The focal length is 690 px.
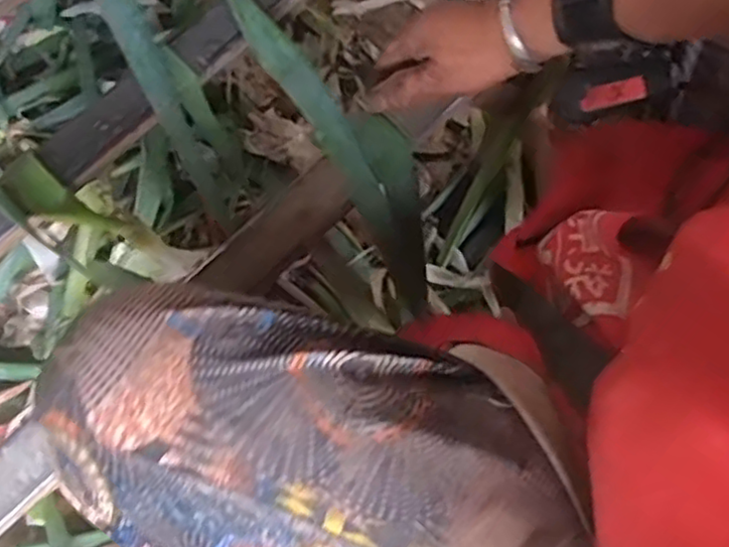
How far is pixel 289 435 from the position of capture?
30.5 cm

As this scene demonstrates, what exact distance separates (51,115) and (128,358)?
66.0 cm

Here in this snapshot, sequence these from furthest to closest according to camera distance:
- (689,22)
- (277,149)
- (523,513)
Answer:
(277,149) → (689,22) → (523,513)

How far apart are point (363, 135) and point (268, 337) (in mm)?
213

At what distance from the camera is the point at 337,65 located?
2.921 ft

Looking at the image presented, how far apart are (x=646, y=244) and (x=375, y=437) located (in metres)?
0.180

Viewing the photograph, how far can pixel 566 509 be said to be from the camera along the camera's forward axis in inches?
13.35

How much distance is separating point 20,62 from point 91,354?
29.37 inches

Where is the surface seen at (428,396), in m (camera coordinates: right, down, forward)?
(0.032, 0.063, 0.351)

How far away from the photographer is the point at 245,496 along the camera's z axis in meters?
0.297

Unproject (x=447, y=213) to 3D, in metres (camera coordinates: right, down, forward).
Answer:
(0.099, -0.072, 0.830)

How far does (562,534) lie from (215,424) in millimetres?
174

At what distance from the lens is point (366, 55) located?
90.5cm

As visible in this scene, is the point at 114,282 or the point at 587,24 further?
the point at 114,282

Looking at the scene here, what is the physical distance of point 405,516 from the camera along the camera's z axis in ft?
1.027

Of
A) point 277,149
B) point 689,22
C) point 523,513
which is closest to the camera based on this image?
point 523,513

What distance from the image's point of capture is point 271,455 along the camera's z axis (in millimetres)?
301

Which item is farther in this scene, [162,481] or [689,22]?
[689,22]

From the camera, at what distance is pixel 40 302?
0.755m

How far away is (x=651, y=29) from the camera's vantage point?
39.4 cm

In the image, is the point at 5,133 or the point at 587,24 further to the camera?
the point at 5,133

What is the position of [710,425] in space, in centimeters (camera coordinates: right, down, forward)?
(12.0, 5.3, 24.5)

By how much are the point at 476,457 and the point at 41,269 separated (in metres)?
0.609
